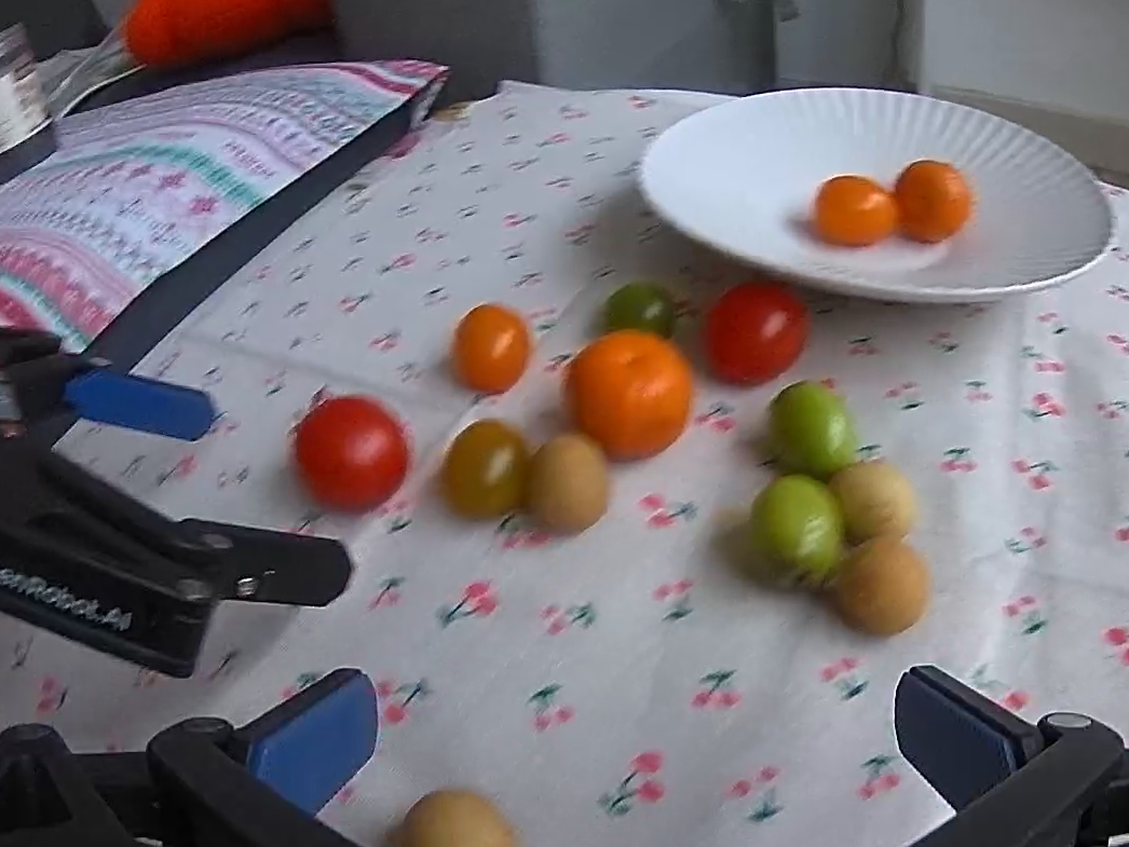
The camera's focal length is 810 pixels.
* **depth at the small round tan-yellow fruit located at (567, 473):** 234 mm
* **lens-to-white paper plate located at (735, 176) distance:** 354 mm
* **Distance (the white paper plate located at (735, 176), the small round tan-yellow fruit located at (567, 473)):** 198 mm
